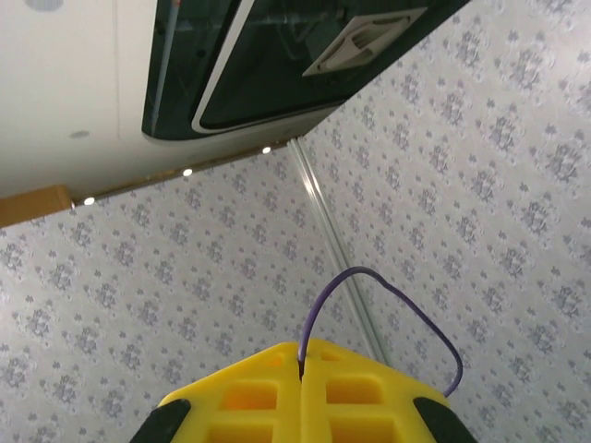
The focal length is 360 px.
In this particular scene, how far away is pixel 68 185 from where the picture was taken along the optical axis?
11.739 ft

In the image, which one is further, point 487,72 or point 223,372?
point 487,72

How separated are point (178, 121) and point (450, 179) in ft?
10.934

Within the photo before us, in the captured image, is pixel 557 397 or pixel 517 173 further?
pixel 557 397

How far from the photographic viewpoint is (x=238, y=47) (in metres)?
3.017

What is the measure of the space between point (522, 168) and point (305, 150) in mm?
523

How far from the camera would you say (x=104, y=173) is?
366.0 cm

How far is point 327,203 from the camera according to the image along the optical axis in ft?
3.054

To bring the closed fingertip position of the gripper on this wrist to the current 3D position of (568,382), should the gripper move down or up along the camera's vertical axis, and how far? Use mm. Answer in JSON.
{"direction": "down", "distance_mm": 214}

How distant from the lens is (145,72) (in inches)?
95.62

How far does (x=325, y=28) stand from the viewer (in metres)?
3.180

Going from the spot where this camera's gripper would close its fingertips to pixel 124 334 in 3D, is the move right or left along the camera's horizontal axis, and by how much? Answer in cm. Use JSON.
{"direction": "left", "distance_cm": 34.0}

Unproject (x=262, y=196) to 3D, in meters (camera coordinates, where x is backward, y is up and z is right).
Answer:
(-0.887, 0.063, -0.084)

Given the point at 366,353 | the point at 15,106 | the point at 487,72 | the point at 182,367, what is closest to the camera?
the point at 487,72

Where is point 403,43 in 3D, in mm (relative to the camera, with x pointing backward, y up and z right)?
(-3570, 1778, 1060)

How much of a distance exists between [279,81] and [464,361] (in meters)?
3.485

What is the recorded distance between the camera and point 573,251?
0.487 meters

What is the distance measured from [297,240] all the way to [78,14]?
1741 mm

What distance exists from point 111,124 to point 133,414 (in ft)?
8.939

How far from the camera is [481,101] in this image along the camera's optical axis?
1.722 ft

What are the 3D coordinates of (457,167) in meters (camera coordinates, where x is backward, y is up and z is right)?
(-0.593, 0.090, 0.266)

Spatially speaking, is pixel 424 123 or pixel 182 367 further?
pixel 182 367

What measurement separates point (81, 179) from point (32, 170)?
57.7 centimetres

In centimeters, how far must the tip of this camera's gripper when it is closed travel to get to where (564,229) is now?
53.7

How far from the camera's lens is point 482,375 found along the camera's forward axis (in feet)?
2.273

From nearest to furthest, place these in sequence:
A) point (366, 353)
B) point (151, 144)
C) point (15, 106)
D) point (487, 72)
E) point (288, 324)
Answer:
point (487, 72), point (288, 324), point (366, 353), point (15, 106), point (151, 144)

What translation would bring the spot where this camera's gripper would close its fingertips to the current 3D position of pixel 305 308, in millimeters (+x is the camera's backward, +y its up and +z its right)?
(-791, -177, 20)
